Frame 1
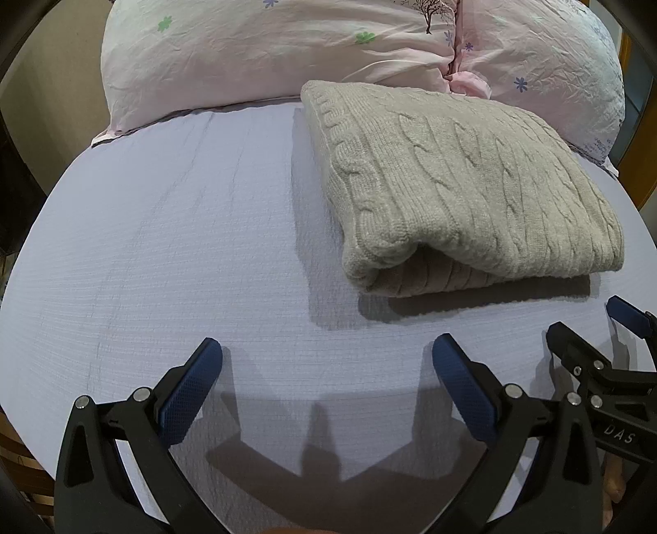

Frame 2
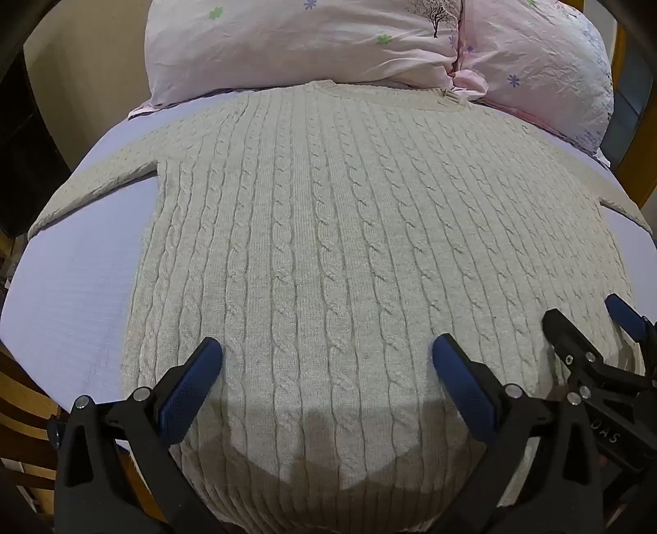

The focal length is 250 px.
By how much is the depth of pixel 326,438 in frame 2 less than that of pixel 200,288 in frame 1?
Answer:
3.9 centimeters
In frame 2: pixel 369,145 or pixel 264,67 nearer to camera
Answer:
pixel 369,145
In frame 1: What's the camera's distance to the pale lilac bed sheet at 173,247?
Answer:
14.2 centimeters
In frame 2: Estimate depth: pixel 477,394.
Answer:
6.7 centimeters
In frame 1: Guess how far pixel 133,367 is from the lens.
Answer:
10.2 centimeters
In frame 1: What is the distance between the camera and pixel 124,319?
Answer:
11.6 centimeters
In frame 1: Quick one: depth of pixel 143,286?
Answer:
12.7 centimeters
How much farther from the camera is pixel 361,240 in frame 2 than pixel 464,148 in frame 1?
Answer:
4.1 centimeters
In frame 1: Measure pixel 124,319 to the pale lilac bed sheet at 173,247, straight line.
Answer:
5.7 centimeters
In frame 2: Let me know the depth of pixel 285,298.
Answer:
12.3 centimeters
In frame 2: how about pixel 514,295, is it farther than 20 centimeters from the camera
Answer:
no
